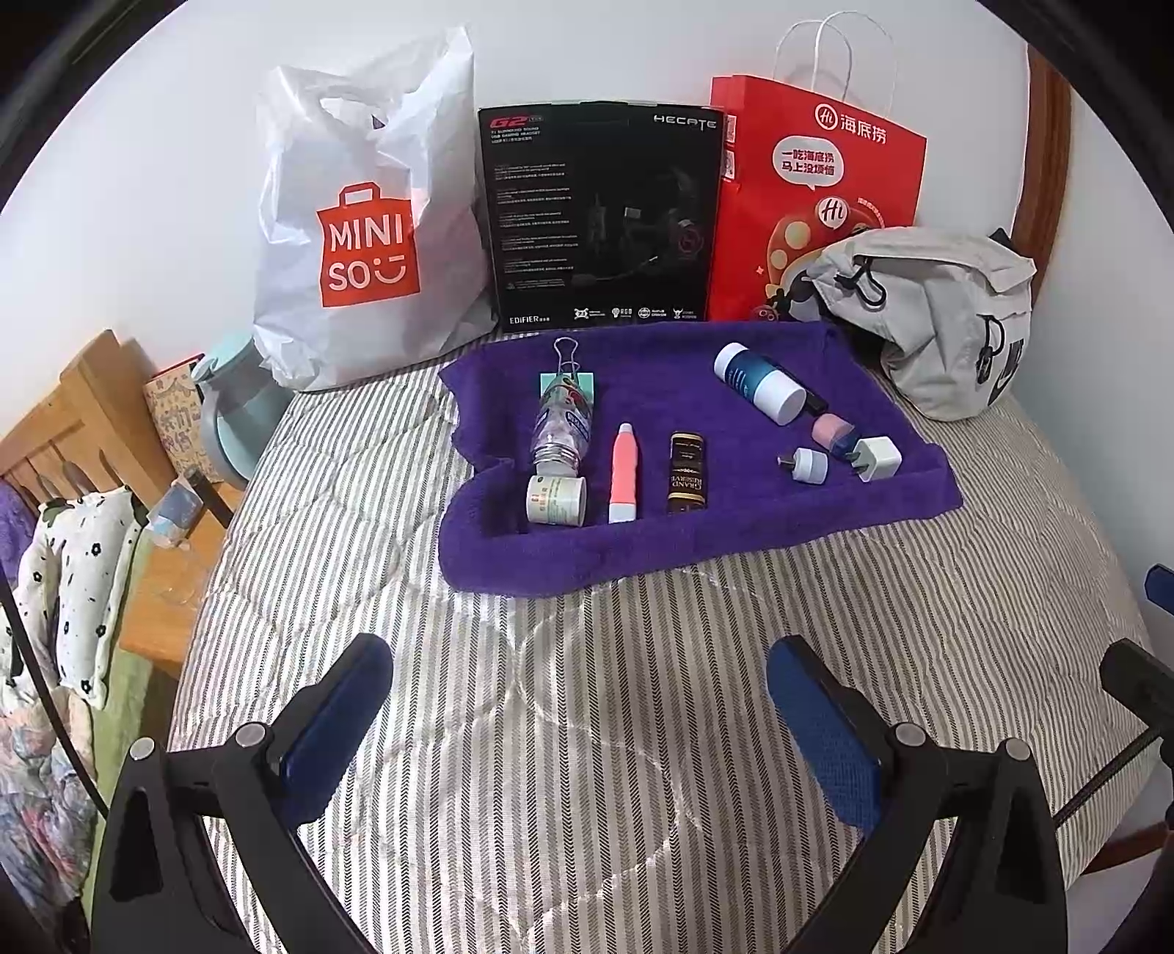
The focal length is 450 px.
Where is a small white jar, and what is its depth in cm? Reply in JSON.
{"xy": [555, 501], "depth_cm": 25.5}
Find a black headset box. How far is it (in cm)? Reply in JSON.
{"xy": [599, 219], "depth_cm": 34.4}
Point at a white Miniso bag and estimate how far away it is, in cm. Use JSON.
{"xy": [352, 243], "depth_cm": 27.6}
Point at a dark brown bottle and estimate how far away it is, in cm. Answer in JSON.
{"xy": [686, 472], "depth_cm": 28.5}
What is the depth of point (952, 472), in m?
0.277
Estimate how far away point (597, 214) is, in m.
0.340
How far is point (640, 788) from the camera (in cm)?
18.1
